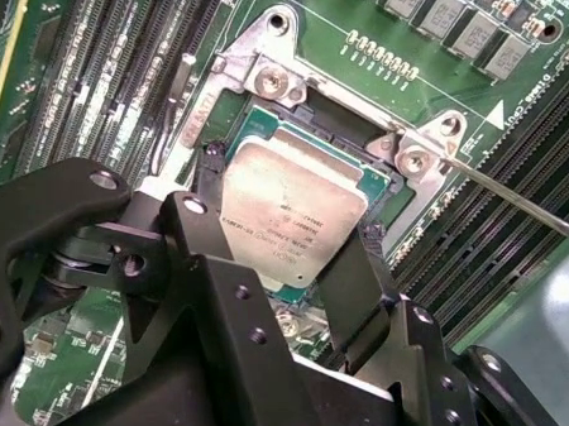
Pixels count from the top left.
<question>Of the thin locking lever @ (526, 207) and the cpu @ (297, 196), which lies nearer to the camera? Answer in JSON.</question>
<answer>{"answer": "thin locking lever"}</answer>
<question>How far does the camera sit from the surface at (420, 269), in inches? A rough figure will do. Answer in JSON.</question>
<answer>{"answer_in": 7}</answer>
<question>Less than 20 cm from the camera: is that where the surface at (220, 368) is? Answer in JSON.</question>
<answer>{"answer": true}</answer>
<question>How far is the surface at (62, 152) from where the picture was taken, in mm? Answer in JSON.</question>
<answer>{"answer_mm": 140}</answer>
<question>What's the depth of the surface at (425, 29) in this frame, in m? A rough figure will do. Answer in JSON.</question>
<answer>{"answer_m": 0.13}</answer>
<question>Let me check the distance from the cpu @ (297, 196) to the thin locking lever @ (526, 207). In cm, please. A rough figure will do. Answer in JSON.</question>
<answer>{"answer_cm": 6}</answer>
